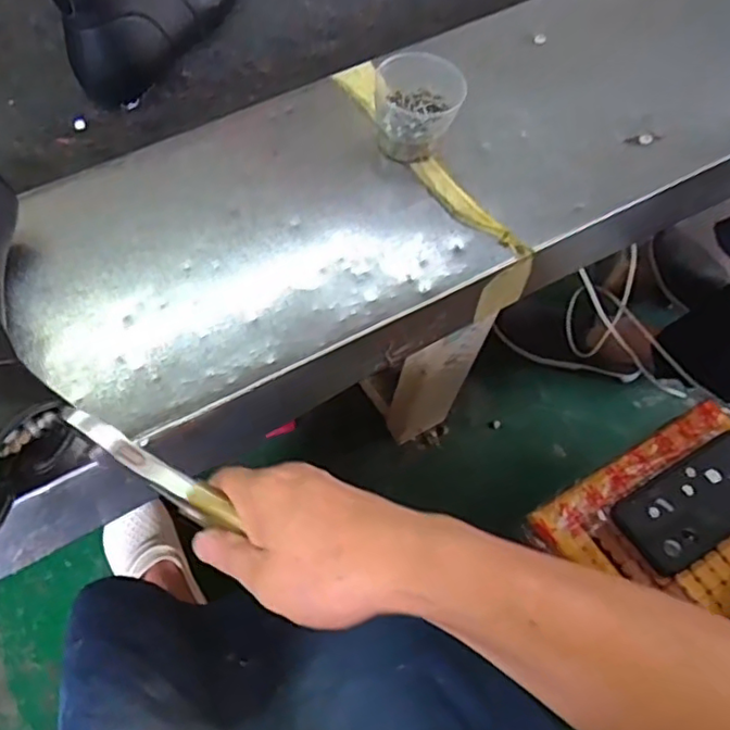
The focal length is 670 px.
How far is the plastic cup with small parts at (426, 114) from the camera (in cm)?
49.9
